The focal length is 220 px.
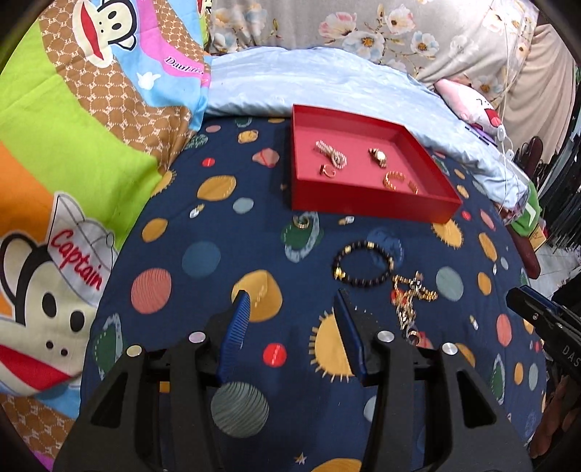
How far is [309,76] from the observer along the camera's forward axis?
1.876 ft

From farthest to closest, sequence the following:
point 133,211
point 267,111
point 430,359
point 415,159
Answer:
point 267,111, point 415,159, point 133,211, point 430,359

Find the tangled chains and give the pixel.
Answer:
[412,294]

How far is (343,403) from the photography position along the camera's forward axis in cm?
14.5

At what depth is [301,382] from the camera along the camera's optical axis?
15.5 centimetres

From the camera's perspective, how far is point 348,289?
212 mm

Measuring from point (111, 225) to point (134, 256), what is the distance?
0.047 metres

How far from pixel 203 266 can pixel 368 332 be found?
175mm

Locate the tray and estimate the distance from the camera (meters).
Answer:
(370,203), 0.253 meters

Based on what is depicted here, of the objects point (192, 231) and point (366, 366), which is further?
point (192, 231)

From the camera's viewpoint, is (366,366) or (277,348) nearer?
(366,366)

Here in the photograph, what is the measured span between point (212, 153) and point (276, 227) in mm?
186

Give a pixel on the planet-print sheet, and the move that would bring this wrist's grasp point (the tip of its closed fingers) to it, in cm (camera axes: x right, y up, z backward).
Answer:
(225,232), offset (-7.1, 3.8, -10.7)

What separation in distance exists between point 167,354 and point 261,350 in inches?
4.49

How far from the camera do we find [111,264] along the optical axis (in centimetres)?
19.6

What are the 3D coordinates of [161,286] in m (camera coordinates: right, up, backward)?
(-0.127, -0.050, -0.189)

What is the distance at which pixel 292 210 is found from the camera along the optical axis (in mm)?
265

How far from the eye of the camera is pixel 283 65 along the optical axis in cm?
66.0

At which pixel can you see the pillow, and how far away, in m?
(326,80), 0.574 m

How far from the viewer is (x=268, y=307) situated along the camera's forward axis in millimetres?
193

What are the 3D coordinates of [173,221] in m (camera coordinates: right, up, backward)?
(-0.139, 0.017, -0.239)
